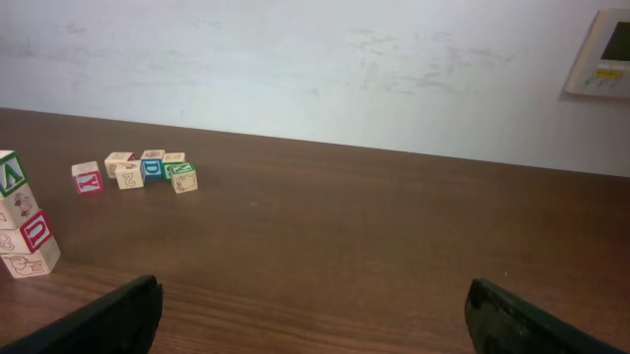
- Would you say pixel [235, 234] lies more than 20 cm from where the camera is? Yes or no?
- Yes.
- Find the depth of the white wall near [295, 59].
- About 56.5 cm.
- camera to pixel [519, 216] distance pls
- About 44.7 cm.
